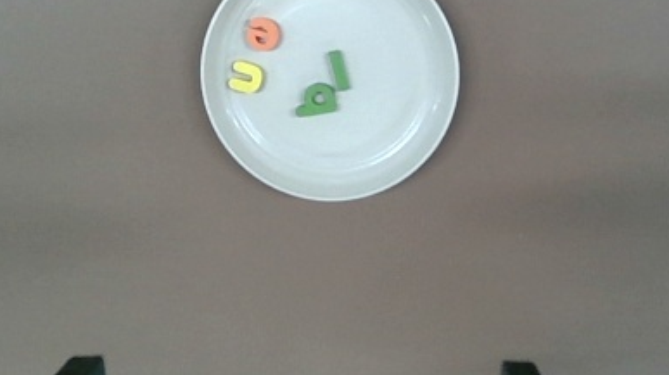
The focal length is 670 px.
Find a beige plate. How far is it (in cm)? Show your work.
Location: (391, 147)
Opposite edges: (201, 74), (460, 74)
Apparent size = 460 - 201 = 259 px
Physical size: about 20.0 cm
Distance from the camera = focal length * physical size / apparent size = 670 * 20.0 / 259 = 51.7 cm
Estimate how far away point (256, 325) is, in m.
0.597
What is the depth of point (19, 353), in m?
0.612
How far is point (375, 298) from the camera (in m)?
0.586
